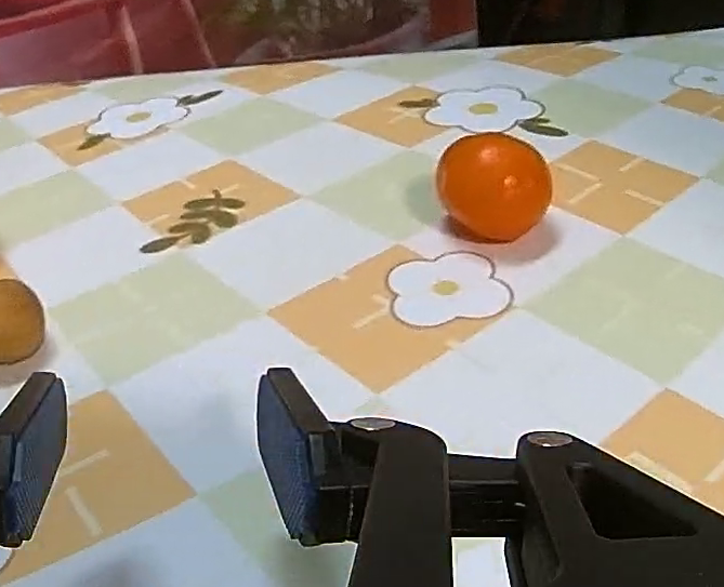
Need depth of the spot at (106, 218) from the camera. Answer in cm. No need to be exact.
32
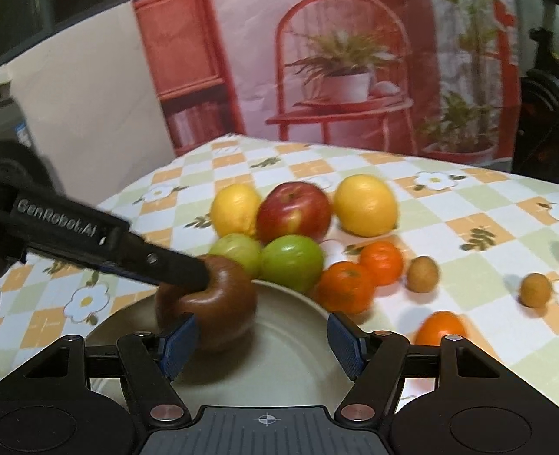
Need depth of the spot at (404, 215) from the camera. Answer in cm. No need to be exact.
32
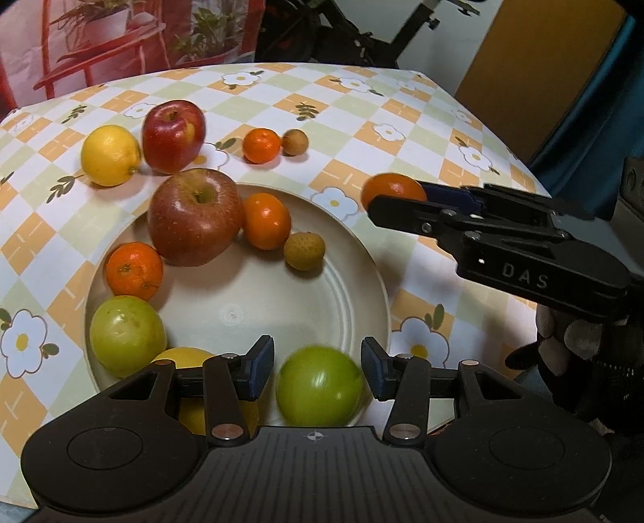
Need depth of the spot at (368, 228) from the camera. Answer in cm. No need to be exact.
26
